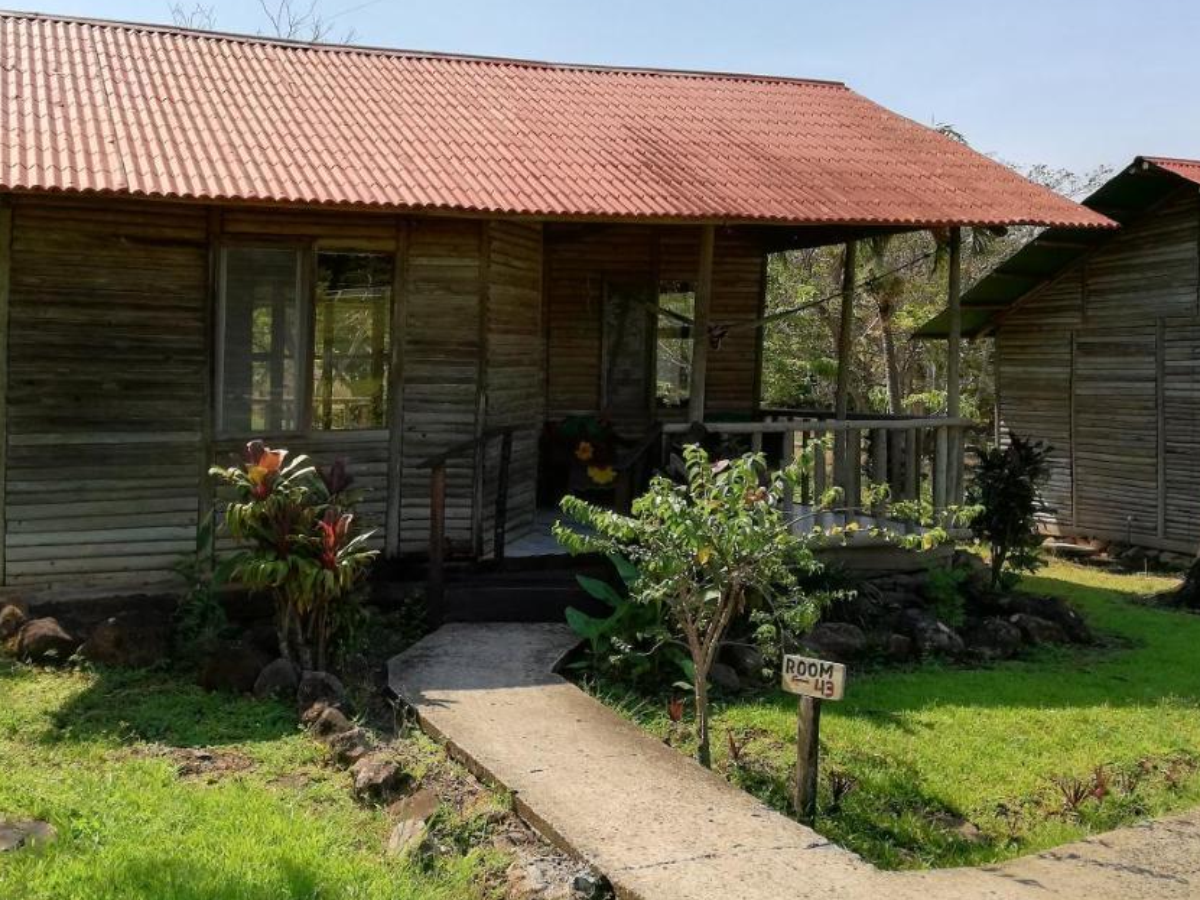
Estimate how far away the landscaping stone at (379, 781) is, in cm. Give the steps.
Opposite edges: (351, 778), (409, 778)
Actual span ≈ 28.3 cm
Span in the image = 409 - 351 = 58 px
Focal length ≈ 1230 px
Distance from the camera = focal length × actual span / span in the image = 1230 × 28.3 / 58 = 600.2 cm
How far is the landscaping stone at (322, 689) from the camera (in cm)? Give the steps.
Opposite edges: (297, 693), (346, 693)
Actual span ≈ 29.6 cm
Span in the image = 346 - 297 = 49 px
Distance from the camera = focal length × actual span / span in the image = 1230 × 29.6 / 49 = 743.0 cm
